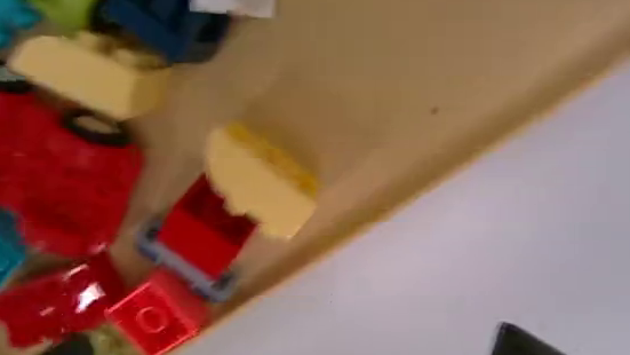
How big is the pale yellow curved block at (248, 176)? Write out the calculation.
Actual size ≈ 4.6 cm
Endpoints: (207, 148), (310, 217)
Size in the image = √((310 − 207)² + (217 − 148)²) = 124 px
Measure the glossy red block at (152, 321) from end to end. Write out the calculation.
Actual size ≈ 3.7 cm
Endpoints: (132, 341), (187, 288)
Size in the image = √((187 − 132)² + (341 − 288)²) = 76 px
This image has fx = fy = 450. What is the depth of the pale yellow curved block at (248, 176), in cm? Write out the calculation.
Distance = focal length × actual size / size in the image = 450 × 4.6 / 124 = 16.7 cm
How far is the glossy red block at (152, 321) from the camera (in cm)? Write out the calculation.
Distance = focal length × actual size / size in the image = 450 × 3.7 / 76 = 21.9 cm
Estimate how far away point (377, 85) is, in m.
0.18
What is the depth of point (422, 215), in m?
0.20
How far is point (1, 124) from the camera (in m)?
0.18
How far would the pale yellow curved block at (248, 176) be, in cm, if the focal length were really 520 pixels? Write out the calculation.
Distance = focal length × actual size / size in the image = 520 × 4.6 / 124 = 19.3 cm
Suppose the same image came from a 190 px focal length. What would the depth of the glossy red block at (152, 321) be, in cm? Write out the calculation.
Distance = focal length × actual size / size in the image = 190 × 3.7 / 76 = 9.2 cm
